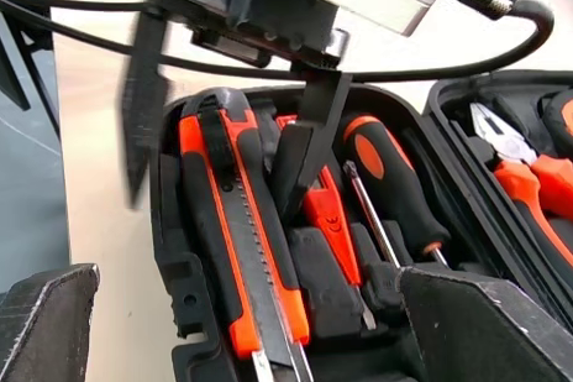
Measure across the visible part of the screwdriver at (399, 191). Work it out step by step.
Physical size ≈ 2.3 cm
Edge pixels: (375, 206), (419, 180)
Size in pixels = √((419 − 375)² + (206 − 180)²) = 51 px
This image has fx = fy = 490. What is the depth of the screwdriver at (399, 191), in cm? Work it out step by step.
Depth = focal length × physical size ÷ size in pixels = 490 × 2.3 ÷ 51 = 22.1 cm
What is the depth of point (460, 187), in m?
0.226
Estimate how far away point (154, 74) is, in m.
0.179
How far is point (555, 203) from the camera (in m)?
0.235
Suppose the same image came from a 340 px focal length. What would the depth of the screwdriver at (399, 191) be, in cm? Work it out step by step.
Depth = focal length × physical size ÷ size in pixels = 340 × 2.3 ÷ 51 = 15.3 cm
